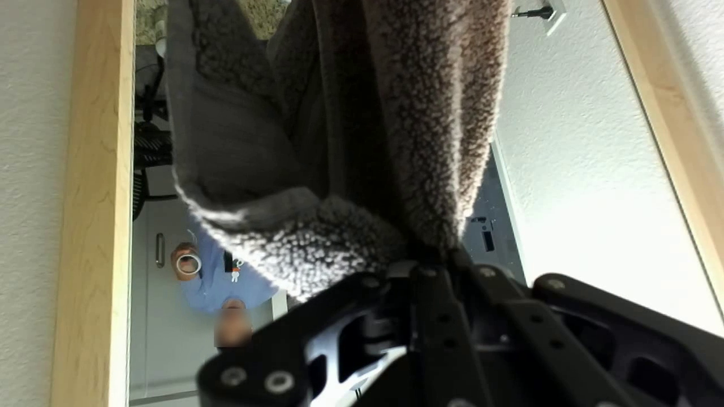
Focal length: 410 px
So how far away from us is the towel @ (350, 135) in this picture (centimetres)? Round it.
It's 14 centimetres away.
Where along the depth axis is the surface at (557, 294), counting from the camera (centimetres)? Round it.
Looks like 12 centimetres.
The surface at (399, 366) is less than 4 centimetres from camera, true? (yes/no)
no
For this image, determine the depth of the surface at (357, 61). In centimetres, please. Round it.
14 centimetres.
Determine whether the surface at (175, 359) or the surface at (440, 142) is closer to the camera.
The closer one is the surface at (440, 142).
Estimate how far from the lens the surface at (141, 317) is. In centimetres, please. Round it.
Estimated at 286 centimetres.
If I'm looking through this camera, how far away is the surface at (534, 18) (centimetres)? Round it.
It's 104 centimetres away.
